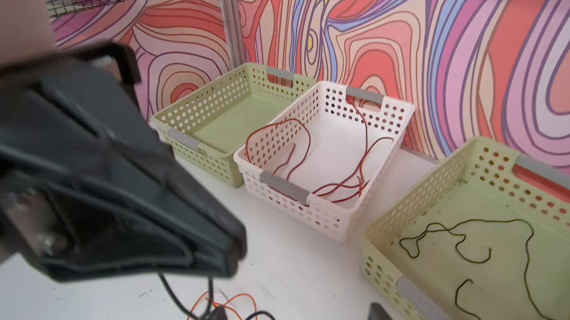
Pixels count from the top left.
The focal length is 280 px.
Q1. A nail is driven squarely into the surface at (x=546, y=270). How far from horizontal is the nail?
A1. 89 degrees.

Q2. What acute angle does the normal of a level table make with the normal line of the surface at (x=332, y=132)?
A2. 2 degrees.

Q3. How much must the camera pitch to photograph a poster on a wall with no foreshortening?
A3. 40 degrees.

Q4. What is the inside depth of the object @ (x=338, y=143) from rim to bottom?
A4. 8.0cm.

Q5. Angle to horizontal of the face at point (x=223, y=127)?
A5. 3 degrees.

